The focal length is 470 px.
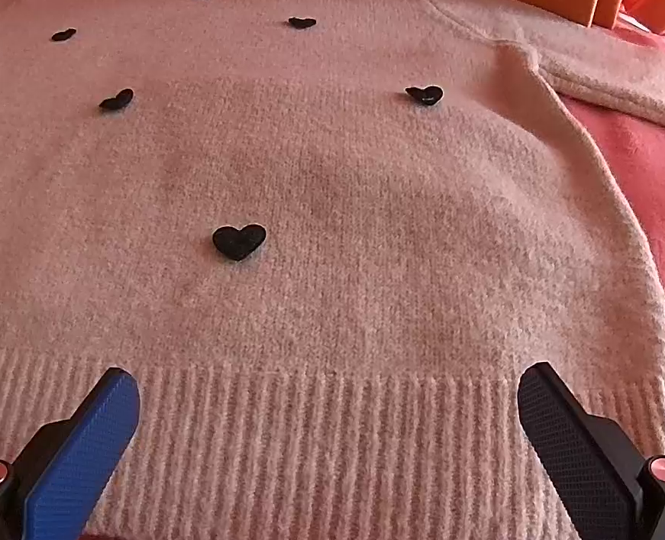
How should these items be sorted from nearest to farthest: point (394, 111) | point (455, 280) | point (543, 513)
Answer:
point (543, 513) < point (455, 280) < point (394, 111)

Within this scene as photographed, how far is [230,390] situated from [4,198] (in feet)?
0.494

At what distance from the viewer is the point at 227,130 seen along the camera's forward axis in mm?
204

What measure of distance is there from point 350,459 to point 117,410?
6.5 centimetres

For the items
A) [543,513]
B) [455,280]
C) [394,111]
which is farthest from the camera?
[394,111]

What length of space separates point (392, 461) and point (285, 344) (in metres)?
0.047

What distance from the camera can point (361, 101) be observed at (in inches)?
8.64

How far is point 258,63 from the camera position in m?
0.238

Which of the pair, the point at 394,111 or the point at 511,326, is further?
the point at 394,111

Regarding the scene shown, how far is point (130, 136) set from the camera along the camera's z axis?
205mm

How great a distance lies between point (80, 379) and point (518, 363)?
0.145 metres

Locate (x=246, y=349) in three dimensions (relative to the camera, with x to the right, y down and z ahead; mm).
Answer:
(-26, 24, 139)

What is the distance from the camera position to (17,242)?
16.8 centimetres

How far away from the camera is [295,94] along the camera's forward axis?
0.219m

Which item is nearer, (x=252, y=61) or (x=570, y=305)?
(x=570, y=305)

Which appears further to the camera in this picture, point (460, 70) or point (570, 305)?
point (460, 70)

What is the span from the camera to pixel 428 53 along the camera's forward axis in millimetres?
259

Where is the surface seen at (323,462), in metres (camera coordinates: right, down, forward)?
(-0.002, 0.054, 0.124)

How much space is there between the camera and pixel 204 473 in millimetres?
121

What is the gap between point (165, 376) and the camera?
0.135 meters

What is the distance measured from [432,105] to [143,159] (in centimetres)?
14.4

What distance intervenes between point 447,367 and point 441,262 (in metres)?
0.041

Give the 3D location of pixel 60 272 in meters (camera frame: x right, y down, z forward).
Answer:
(-0.105, 0.003, 0.161)
